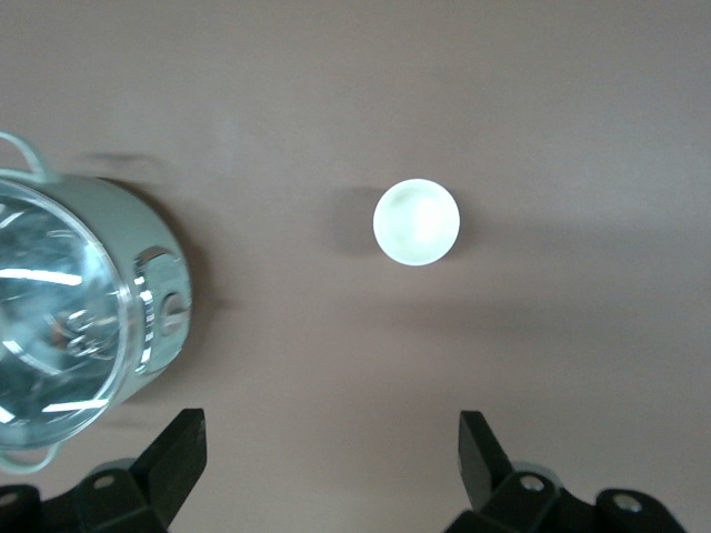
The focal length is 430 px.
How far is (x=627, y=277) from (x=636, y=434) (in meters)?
0.190

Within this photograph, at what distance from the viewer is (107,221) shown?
1.220 feet

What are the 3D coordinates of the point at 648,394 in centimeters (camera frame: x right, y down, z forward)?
(33.3, 14.2, 49.2)

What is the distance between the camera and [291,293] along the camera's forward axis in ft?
1.602

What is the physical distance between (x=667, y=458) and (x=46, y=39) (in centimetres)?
83.7

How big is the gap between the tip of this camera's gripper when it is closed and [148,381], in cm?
33.1

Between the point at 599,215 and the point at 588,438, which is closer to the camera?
the point at 599,215

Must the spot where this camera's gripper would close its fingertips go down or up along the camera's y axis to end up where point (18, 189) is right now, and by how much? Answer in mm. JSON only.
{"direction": "up", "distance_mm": 128}

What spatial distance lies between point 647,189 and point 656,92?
97 mm

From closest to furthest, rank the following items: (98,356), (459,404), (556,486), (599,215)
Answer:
(556,486), (98,356), (599,215), (459,404)

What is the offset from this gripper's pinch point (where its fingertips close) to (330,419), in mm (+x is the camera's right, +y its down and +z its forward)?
(-24, 114, 348)

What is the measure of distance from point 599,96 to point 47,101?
0.586 meters

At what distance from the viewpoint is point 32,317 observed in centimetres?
43.2

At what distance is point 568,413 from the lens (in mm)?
499

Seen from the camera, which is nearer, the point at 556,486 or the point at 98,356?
the point at 556,486

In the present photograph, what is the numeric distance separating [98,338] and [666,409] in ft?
2.057

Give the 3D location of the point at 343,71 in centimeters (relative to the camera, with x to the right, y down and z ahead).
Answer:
(-1.6, -20.8, 44.6)

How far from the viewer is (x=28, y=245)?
1.397 feet

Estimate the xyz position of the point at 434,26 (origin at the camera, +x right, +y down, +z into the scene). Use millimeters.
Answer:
(77, -250, 435)

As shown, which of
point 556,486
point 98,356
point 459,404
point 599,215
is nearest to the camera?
point 556,486

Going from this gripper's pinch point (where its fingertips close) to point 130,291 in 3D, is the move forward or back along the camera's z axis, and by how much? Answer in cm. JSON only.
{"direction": "forward", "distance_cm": 19.7}

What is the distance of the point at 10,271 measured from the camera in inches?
16.70

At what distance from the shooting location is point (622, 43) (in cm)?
43.1

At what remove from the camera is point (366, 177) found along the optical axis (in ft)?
1.520

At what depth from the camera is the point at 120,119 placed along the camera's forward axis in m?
0.463

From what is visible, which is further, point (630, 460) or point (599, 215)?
point (630, 460)

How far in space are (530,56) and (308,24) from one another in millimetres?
230
